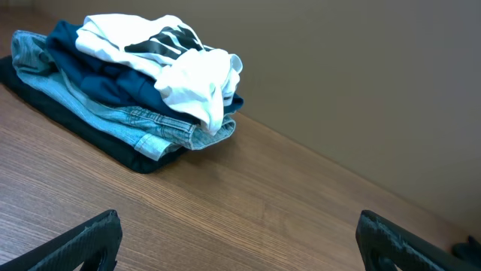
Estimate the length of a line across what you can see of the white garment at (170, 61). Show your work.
Physical span ~ 23.2 cm
Opposite edges: (98, 15), (232, 100)
Span in pixels = sqrt((232 - 98)**2 + (100 - 15)**2) = 159 px
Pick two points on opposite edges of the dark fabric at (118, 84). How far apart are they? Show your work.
Physical span ~ 5.8 cm
Opposite edges: (106, 103), (131, 68)
Span in pixels = sqrt((131 - 106)**2 + (103 - 68)**2) = 43 px
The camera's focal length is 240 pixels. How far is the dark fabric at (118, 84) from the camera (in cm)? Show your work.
Distance = focal length * physical span / span in pixels = 240 * 5.8 / 43 = 32.4 cm
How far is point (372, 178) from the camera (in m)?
0.67
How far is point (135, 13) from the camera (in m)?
0.55
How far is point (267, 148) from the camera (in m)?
0.54
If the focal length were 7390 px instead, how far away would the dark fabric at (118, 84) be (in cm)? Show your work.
Distance = focal length * physical span / span in pixels = 7390 * 5.8 / 43 = 996.8 cm
